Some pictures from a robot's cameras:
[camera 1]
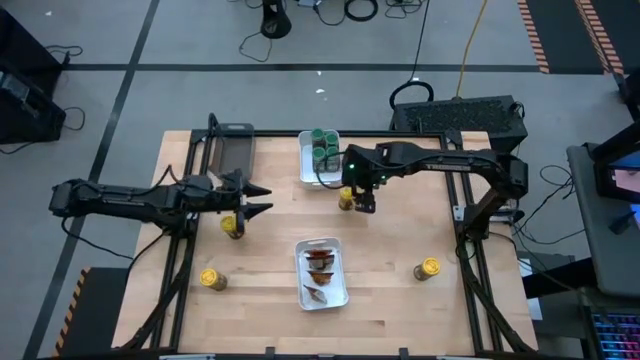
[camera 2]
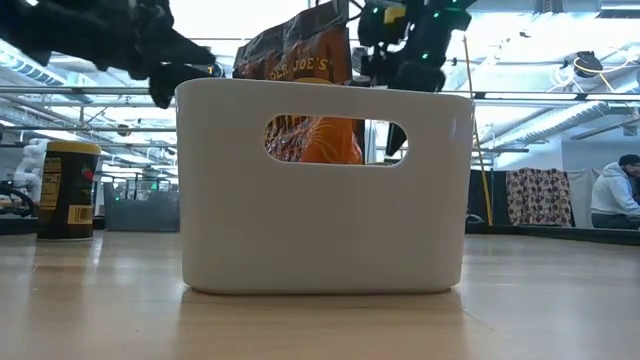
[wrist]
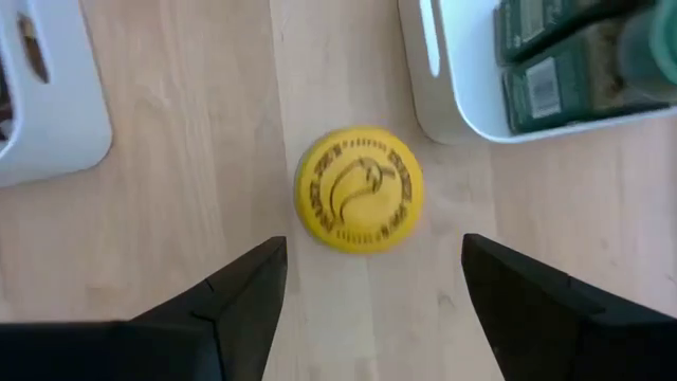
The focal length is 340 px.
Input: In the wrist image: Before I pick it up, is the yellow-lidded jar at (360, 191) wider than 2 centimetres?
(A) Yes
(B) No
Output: (A) Yes
